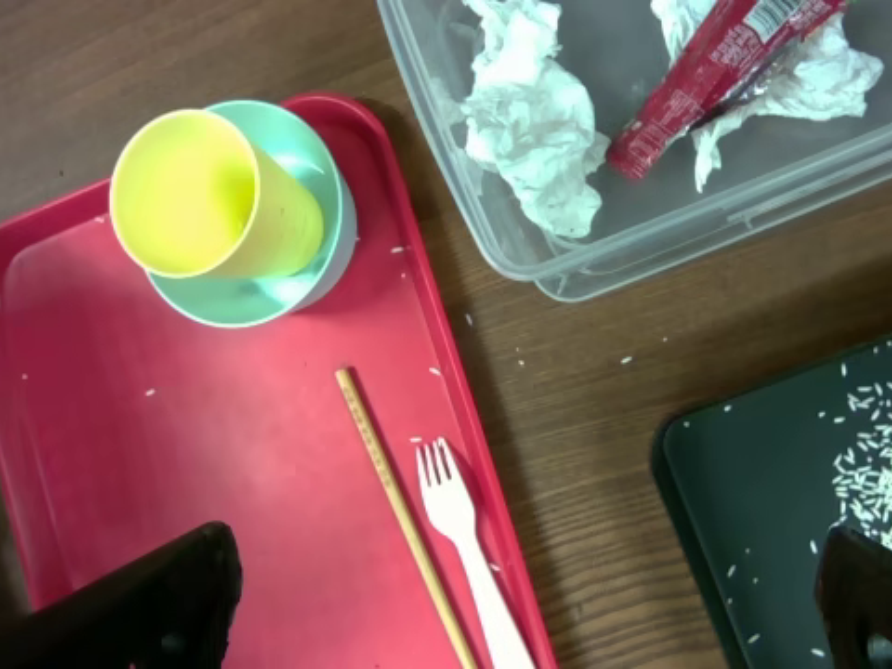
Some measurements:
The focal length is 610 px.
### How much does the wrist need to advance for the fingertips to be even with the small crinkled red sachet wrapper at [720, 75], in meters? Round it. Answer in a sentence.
In the gripper's forward direction, the gap from the tips to the small crinkled red sachet wrapper at [720, 75] measures 0.24 meters.

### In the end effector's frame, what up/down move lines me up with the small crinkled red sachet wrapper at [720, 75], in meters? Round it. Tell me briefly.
Shift 0.06 meters up.

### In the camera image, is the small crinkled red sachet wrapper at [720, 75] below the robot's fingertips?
No.

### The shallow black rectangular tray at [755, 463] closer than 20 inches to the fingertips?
yes

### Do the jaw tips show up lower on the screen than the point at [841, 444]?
Yes.

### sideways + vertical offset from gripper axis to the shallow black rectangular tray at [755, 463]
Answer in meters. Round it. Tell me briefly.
Move 0.12 meters right and 0.12 meters down.

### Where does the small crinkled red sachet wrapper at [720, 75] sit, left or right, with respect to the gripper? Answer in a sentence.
The side of the gripper that the small crinkled red sachet wrapper at [720, 75] is on is the right.

